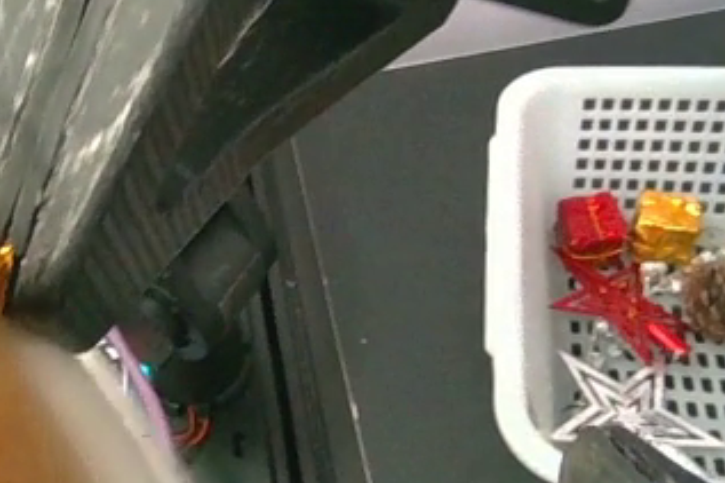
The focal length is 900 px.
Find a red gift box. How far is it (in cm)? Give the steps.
Location: (591, 218)
Edge pixels: (556, 226), (627, 226)
Apparent size = 627 − 556 = 71 px
Real size ≈ 4.0 cm
Depth = focal length × real size / apparent size = 900 × 4.0 / 71 = 50.7 cm
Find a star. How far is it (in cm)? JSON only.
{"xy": [632, 401], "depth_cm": 47.4}
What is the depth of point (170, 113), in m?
0.081
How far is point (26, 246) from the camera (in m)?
0.079
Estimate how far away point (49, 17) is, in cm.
7.9
